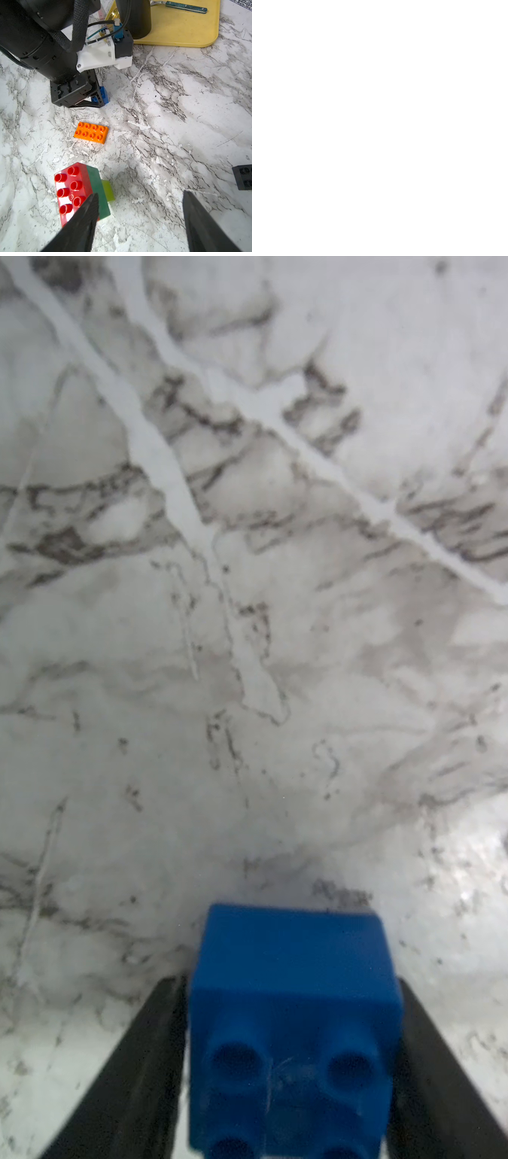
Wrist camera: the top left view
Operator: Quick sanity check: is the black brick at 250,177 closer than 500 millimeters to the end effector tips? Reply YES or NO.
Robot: YES
